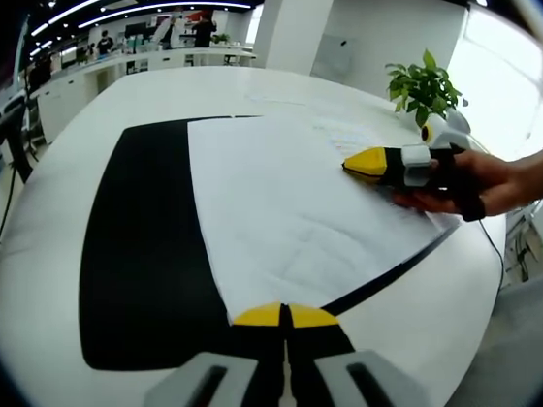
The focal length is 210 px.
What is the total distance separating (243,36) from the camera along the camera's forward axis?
4.623 m

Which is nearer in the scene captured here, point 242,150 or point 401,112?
point 242,150

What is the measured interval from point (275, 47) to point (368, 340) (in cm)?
297.0

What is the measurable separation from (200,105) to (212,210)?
0.285 m

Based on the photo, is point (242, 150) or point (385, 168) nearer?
point (385, 168)

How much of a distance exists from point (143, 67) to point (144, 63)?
0.359 ft

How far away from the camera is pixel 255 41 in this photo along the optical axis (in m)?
2.347

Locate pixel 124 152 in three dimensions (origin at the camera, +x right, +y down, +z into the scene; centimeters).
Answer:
(-19.1, -6.7, 20.9)

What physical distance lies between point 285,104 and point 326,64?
3.303 m

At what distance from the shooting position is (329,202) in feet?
0.643

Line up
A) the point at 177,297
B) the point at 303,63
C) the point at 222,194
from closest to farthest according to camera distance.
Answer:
the point at 177,297 < the point at 222,194 < the point at 303,63

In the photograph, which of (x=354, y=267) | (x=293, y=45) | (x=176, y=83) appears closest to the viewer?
(x=354, y=267)

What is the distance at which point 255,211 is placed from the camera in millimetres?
174

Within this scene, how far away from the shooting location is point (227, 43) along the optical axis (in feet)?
13.388

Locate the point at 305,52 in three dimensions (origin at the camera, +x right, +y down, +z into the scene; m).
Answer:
(0.459, -2.183, 2.334)

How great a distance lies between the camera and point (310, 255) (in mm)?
150

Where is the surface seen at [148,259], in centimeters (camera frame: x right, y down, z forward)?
(-9.0, 4.0, 12.6)

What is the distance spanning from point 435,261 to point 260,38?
3223 mm

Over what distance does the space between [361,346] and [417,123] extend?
83.6cm

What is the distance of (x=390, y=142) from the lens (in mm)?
415

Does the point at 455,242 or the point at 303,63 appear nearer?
the point at 455,242

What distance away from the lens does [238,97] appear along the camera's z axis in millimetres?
417

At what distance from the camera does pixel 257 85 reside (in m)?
0.542
